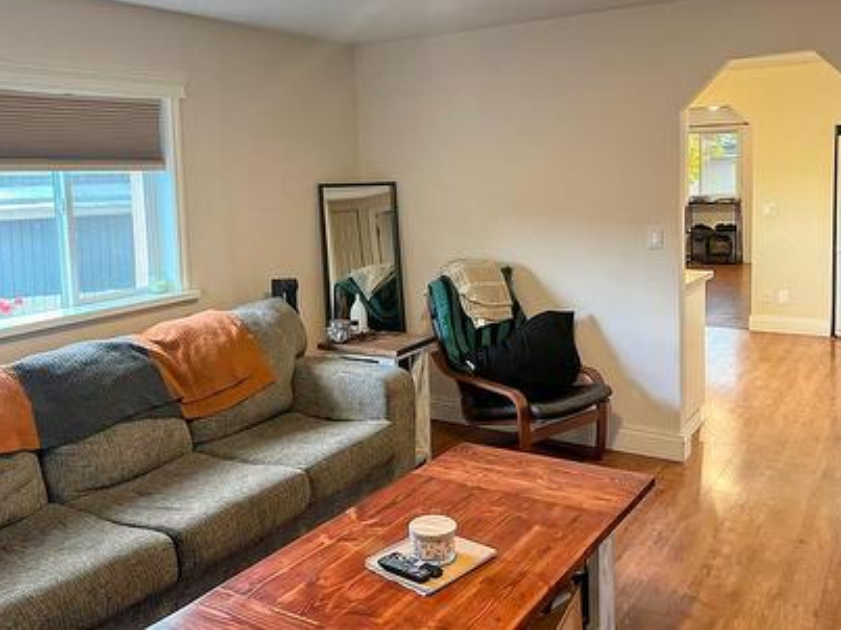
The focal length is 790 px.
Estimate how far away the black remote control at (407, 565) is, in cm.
195.3
